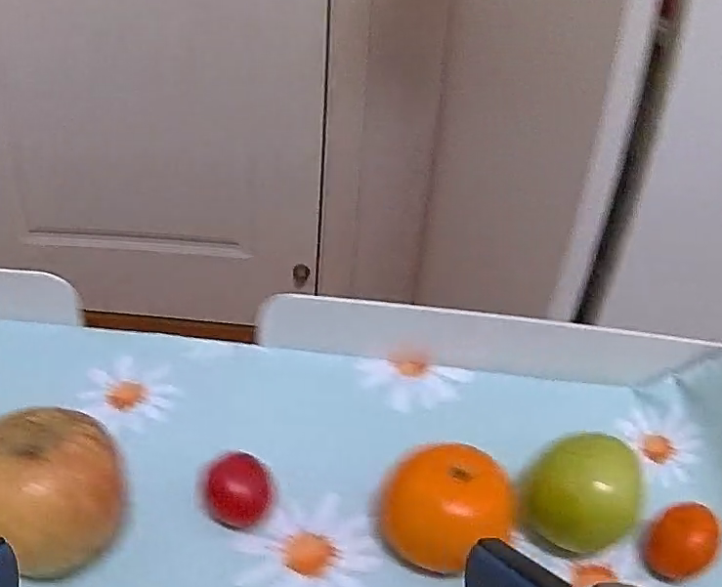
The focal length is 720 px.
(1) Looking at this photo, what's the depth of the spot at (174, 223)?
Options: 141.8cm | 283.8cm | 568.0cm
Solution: 141.8cm
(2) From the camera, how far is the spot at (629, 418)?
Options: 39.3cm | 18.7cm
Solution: 39.3cm
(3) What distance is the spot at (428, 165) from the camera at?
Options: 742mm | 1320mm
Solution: 1320mm
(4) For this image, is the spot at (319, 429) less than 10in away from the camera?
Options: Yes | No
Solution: No
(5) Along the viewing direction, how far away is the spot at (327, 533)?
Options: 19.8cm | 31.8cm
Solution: 31.8cm
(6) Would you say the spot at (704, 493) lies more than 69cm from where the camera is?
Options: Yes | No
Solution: No
